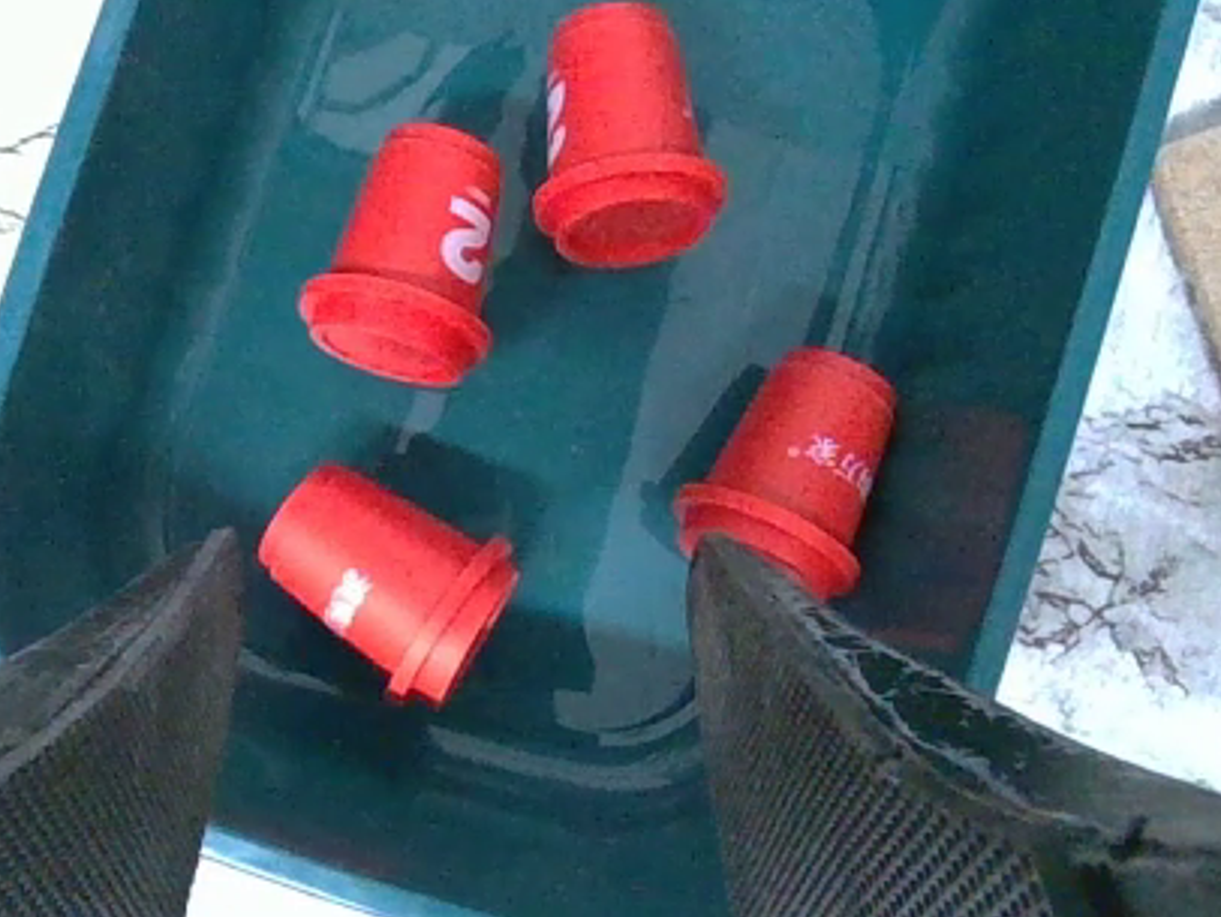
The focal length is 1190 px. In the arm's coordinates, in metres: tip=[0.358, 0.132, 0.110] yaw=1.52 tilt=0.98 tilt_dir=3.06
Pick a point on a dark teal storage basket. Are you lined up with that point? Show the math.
Dark teal storage basket: at (837, 37)
Spot straight below the gripper: (440, 568)
Offset right in the picture ≈ 0.085 m
Offset up in the picture ≈ 0.110 m
Picture right, in the arm's axes = (cos(yaw), sin(yaw)) = (cos(1.52), sin(1.52)) = (0.051, 0.999)
Picture up, in the arm's axes = (-sin(yaw), cos(yaw)) = (-0.999, 0.051)
Move = offset right × picture right + offset up × picture up = 0.085 × (0.051, 0.999) + 0.110 × (-0.999, 0.051) = (-0.106, 0.091) m
New position = tip + move = (0.358, 0.132) + (-0.106, 0.091) = (0.252, 0.223) m
Length of the move = √((-0.106)² + 0.091²) = 0.140 m
Lined up (within 0.02 m)? 0.140 ≥ 0.02, so no
